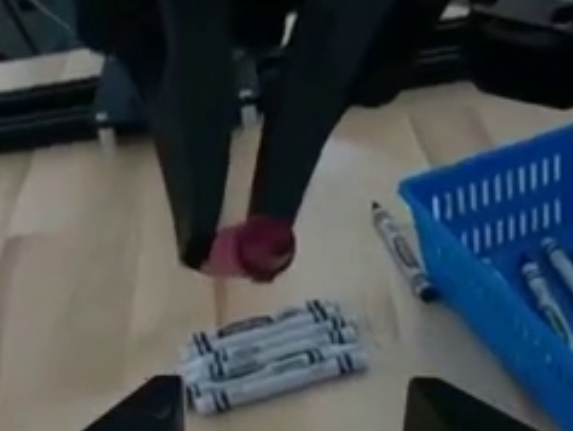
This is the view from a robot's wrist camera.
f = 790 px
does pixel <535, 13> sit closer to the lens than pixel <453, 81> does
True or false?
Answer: true
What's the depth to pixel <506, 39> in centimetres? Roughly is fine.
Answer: 21 centimetres
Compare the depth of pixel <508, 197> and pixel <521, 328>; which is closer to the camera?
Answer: pixel <521, 328>
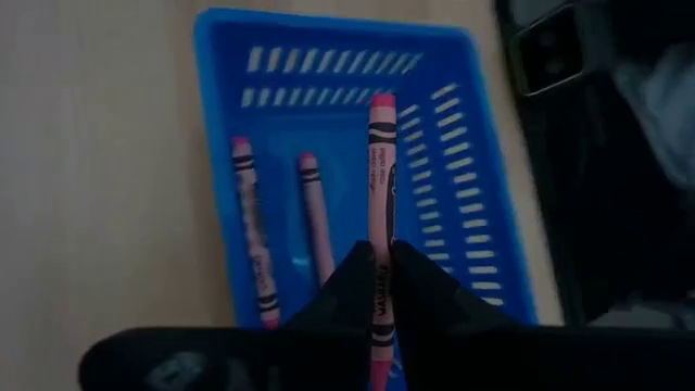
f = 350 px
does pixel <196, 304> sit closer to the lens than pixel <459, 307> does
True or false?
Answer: false
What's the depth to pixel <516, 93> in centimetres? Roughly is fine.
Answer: 24 centimetres
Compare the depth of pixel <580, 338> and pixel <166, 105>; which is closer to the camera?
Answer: pixel <580, 338>
